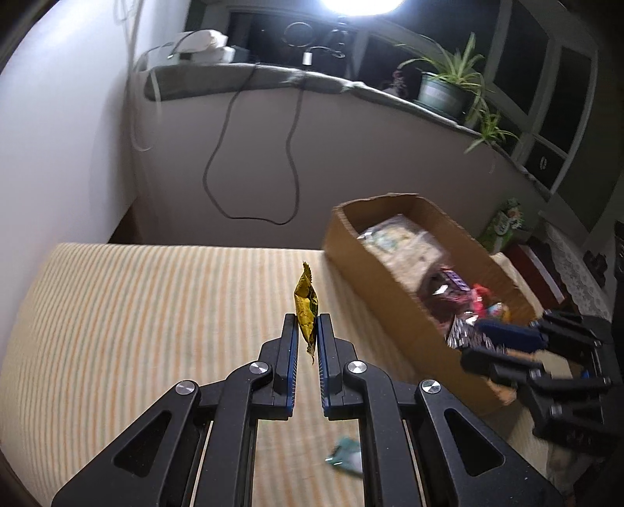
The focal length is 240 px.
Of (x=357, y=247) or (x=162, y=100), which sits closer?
(x=357, y=247)

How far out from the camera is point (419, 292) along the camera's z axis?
220mm

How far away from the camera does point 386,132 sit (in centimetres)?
48.0

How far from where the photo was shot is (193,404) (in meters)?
0.059

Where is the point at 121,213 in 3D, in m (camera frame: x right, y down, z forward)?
(-0.427, -0.105, 0.421)

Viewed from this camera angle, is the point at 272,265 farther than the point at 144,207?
No

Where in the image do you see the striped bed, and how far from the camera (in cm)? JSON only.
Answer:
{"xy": [137, 312], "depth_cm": 17.3}

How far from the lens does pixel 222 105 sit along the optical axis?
0.385 metres

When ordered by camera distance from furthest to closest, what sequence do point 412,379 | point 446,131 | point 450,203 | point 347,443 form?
point 450,203
point 446,131
point 412,379
point 347,443

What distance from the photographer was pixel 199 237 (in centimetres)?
59.7

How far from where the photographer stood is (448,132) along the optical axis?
48.4 cm

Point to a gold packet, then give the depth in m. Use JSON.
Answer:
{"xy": [306, 308], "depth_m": 0.109}

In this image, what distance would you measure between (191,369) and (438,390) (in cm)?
16.9

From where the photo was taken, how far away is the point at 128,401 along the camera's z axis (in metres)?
0.119

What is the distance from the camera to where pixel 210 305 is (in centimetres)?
20.1

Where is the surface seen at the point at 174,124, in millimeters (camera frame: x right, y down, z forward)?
(-278, -281, 387)

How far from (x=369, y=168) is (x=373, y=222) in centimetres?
30.7

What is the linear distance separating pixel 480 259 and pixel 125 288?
0.419 meters

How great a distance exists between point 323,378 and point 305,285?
0.164 feet
